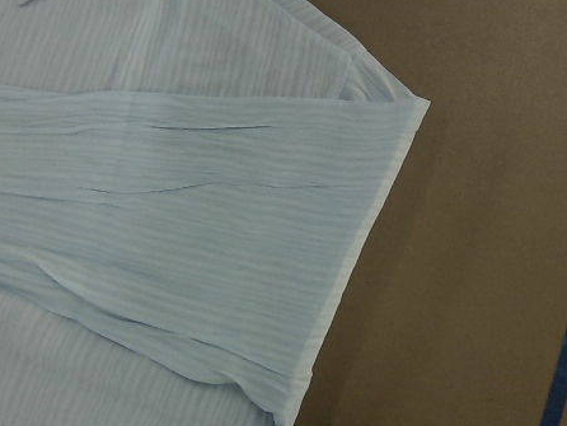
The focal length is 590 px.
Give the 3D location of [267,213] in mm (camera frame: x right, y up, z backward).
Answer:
(-9, 0, -338)

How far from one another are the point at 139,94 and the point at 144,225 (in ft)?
0.257

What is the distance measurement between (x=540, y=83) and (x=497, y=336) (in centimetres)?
14.7

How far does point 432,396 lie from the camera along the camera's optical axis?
0.323m

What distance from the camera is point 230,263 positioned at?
0.337 meters

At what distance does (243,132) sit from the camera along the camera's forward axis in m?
0.345

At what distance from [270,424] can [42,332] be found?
0.139 m

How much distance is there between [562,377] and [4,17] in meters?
0.390

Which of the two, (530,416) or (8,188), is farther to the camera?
(8,188)

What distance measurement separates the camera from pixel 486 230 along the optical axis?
1.082 feet

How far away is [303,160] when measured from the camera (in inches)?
13.31

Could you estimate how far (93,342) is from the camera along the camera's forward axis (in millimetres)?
339

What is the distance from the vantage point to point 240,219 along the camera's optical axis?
340mm

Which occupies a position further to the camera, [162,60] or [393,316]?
[162,60]

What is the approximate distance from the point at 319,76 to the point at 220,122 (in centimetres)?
6.4

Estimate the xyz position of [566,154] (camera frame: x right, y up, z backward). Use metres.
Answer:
(0.162, 0.033, -0.330)

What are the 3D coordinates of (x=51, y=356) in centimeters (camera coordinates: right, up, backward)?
(-13.1, -8.1, -33.9)

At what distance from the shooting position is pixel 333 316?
0.325 meters

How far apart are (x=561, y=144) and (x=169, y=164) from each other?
0.226m

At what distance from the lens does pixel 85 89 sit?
35.7 centimetres
